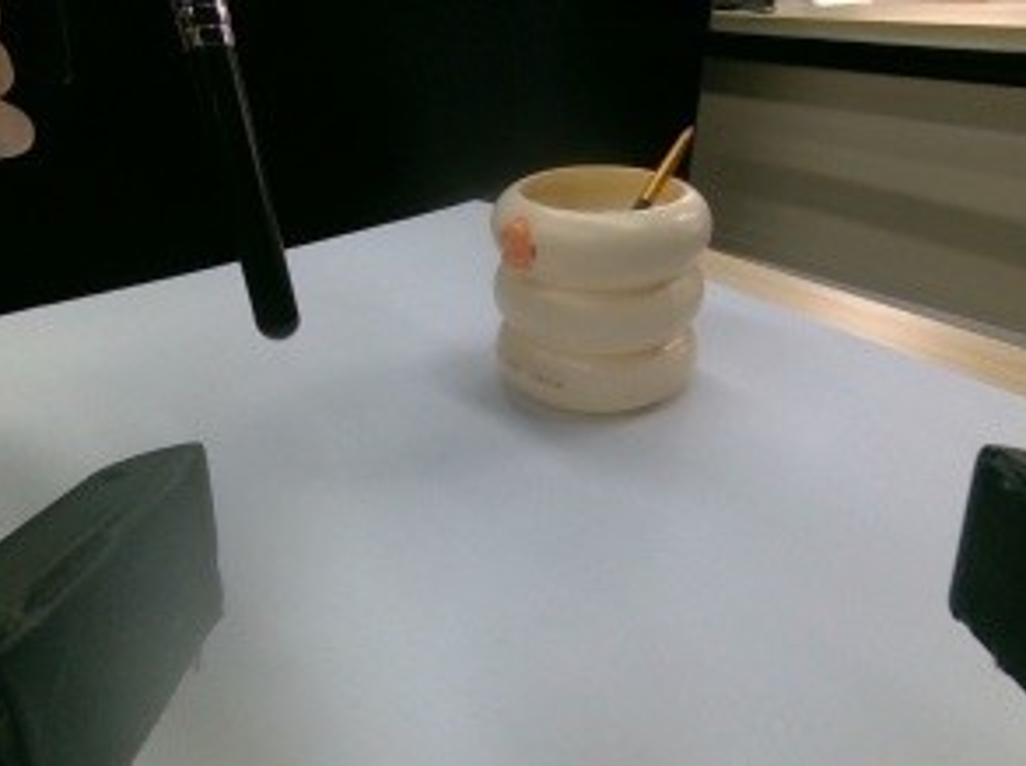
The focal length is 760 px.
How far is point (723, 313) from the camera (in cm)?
46.4
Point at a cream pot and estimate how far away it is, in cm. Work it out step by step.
Pixel: (600, 288)
Opposite edges: (495, 293), (701, 283)
Apparent size = √((701 - 495)² + (293 - 283)²) = 206 px
Real size ≈ 9.6 cm
Distance from the camera = focal length · real size / apparent size = 760 · 9.6 / 206 = 35.4 cm
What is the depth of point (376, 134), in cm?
97.2
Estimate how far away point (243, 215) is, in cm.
18.8
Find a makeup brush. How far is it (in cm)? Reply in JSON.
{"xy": [239, 173], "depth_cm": 18.5}
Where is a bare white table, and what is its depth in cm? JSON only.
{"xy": [562, 596], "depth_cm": 26.8}
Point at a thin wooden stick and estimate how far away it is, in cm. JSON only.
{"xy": [667, 169], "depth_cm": 36.1}
